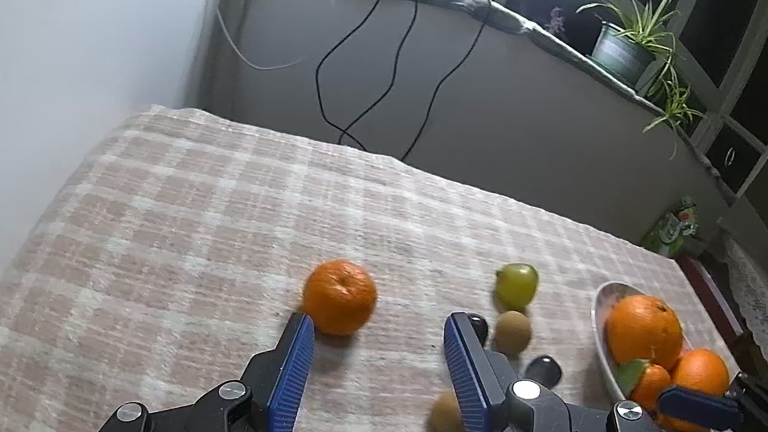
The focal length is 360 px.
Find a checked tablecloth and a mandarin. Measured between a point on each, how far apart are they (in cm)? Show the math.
Checked tablecloth: pixel (163, 215), depth ~ 19.7 cm
Mandarin: pixel (340, 298), depth ~ 17.1 cm
Difference across the image ~ 12.4 cm
Depth difference = 19.7 - 17.1 = 2.6 cm
Total distance = sqrt(difference across the image**2 + depth difference**2) = sqrt(12.4**2 + 2.6**2) = 12.7 cm
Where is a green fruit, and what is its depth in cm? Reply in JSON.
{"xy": [515, 281], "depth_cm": 24.3}
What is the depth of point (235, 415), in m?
0.071
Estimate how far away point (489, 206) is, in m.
0.355
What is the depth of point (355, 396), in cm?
16.3
